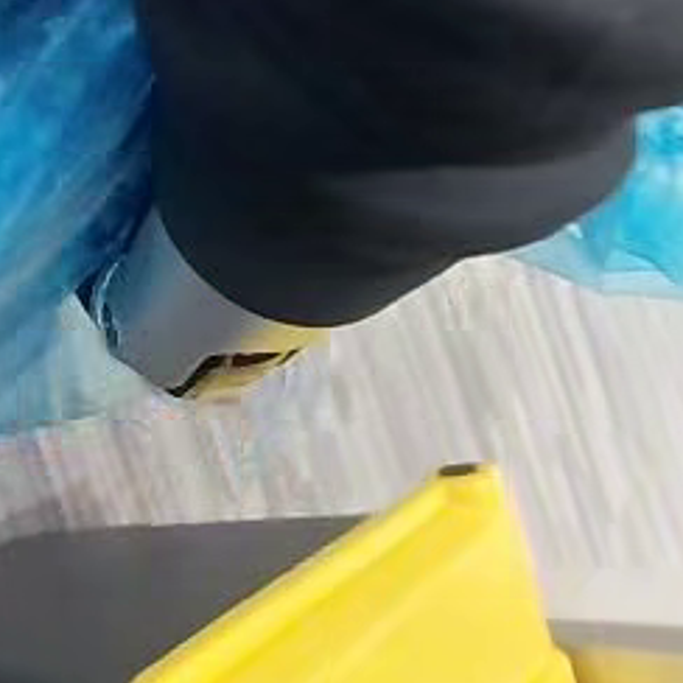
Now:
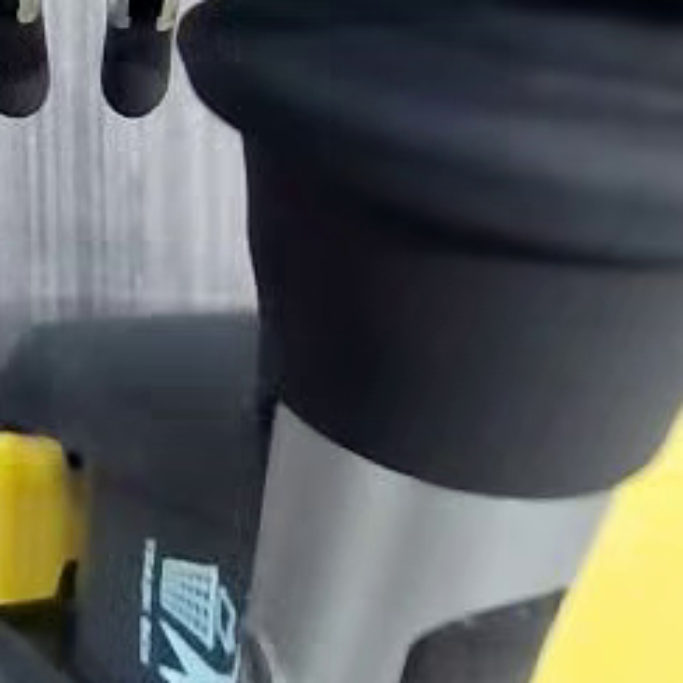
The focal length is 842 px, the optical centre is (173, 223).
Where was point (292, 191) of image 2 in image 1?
on the gripper
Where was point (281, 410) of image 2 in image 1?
on the gripper
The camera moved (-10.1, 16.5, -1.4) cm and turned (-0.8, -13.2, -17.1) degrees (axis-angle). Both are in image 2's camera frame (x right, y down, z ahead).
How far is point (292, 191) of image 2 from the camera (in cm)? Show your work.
Match in image 1: it moves with the camera, so can't triangulate
Depth ≈ 7.0 cm
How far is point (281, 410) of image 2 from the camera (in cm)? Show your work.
Match in image 1: it moves with the camera, so can't triangulate
Depth ≈ 8.9 cm
